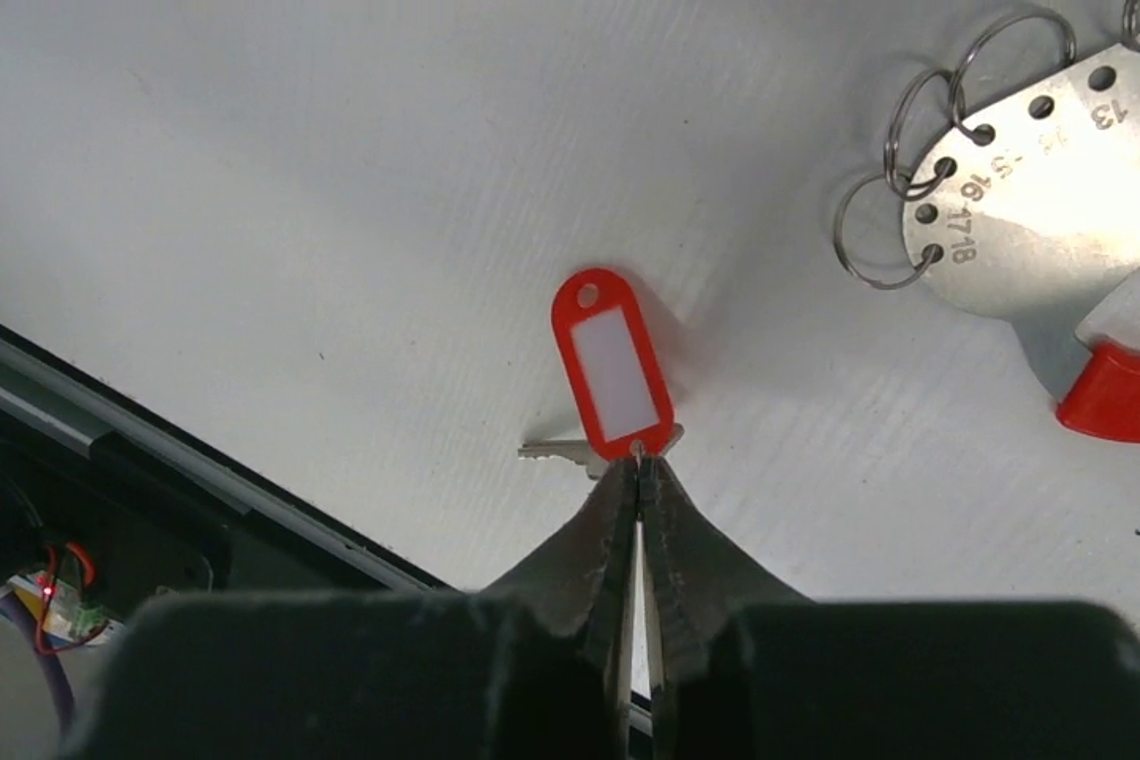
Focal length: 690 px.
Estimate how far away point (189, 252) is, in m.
0.201
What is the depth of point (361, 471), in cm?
22.1
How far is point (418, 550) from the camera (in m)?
0.230
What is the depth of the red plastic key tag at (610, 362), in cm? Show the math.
Actual size: about 4.3 cm
Edges: (582, 271), (635, 440)
Size in the image = sqrt((635 - 582)^2 + (440 - 271)^2) = 177 px
Distance = focal length * actual size / size in the image = 690 * 4.3 / 177 = 16.8 cm
